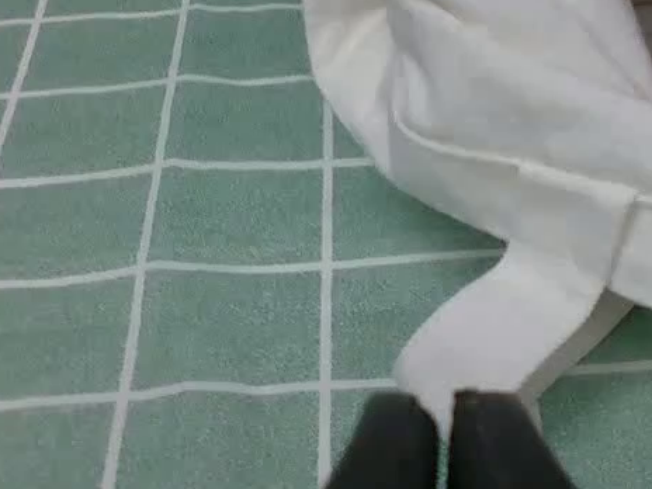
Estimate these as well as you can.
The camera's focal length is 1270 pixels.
1. Are the camera and the strap handle located at [495, 323] separated by more than 680 mm? Reply YES or NO.
NO
2. Estimate depth: the surface at [371, 151]. [mm]
292
3. Between the surface at [245, 23] and the surface at [263, 267], which is at greater depth?
surface at [245, 23]
4. What distance is there between the surface at [165, 467] and the strap handle located at [495, 323] (mm)?
77
5. Distance of the surface at [318, 422] relative to the surface at [263, 267] (mm)?
49
